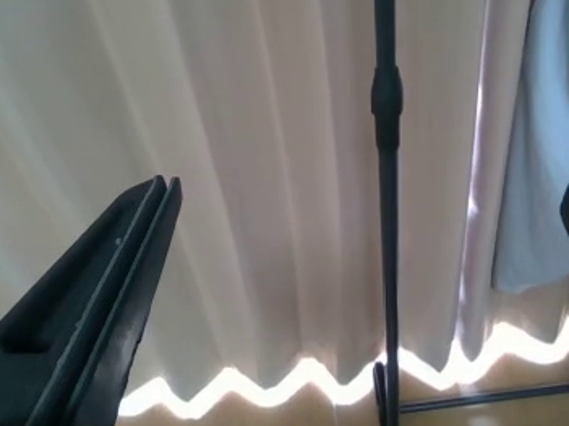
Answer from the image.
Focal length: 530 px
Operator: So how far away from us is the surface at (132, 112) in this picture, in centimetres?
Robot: 78.1 centimetres
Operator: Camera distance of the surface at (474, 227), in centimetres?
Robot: 88.5 centimetres
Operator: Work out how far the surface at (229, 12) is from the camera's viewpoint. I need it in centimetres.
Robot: 67.2 centimetres
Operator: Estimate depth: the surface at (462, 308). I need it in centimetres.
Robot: 103.9 centimetres
